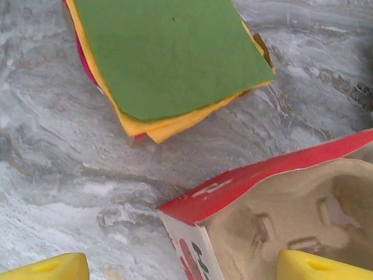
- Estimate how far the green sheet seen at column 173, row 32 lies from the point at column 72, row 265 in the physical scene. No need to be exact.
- 35 cm
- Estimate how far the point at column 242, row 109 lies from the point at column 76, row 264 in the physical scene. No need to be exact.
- 39 cm
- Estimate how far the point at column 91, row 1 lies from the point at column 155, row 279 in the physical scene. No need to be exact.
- 33 cm
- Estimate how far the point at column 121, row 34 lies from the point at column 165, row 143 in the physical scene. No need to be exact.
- 14 cm
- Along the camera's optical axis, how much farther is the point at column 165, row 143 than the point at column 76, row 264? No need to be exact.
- 32 cm
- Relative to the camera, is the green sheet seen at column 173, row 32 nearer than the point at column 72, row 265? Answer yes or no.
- no
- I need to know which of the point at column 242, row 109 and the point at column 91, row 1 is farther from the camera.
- the point at column 242, row 109
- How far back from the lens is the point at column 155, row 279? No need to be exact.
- 36 cm
